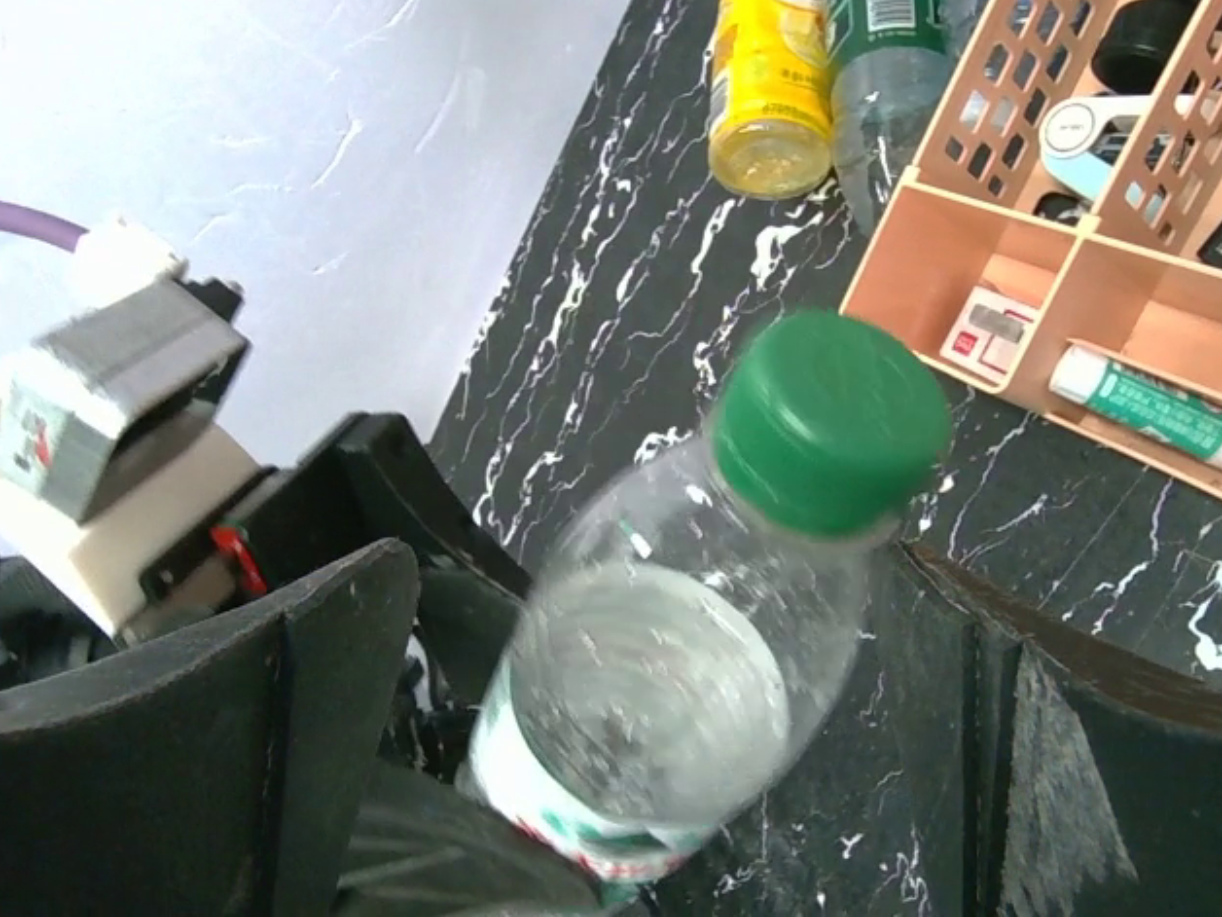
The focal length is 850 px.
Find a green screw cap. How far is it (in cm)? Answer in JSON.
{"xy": [833, 409], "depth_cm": 10.8}
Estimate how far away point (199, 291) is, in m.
0.192
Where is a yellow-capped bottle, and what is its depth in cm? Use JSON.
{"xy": [769, 69], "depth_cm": 44.4}
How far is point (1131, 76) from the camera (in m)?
0.344
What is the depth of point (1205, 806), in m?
0.058
